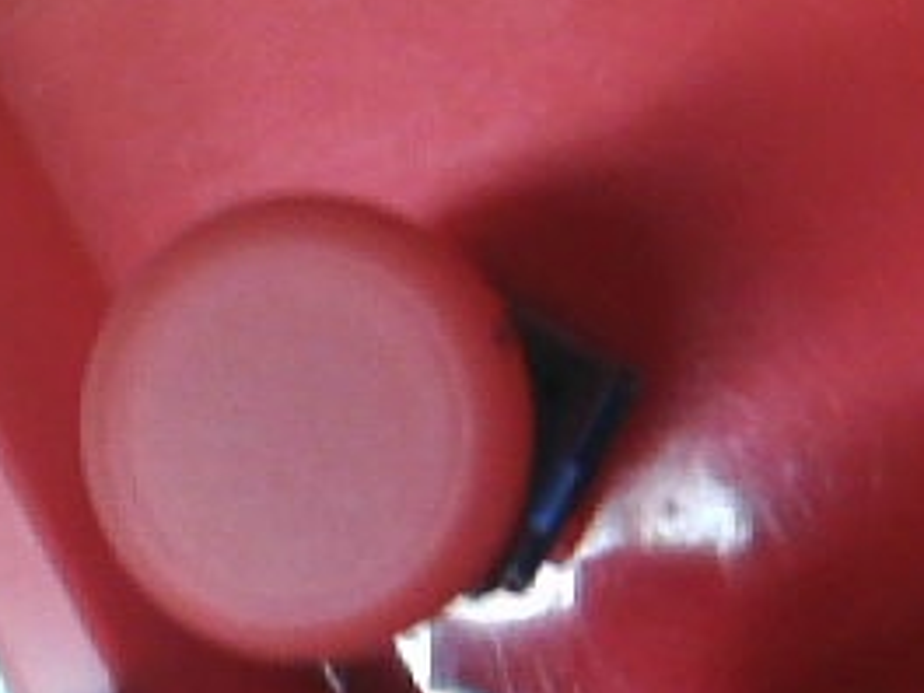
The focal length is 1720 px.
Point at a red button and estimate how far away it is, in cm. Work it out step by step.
Pixel: (302, 393)
Edges: (308, 201), (308, 656)
Span in pixels = 656 - 201 = 455 px
True span: about 3.8 cm
Depth = focal length * true span / span in pixels = 1720 * 3.8 / 455 = 14.4 cm
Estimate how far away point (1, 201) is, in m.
0.213
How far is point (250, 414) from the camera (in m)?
0.142
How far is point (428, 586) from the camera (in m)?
0.143
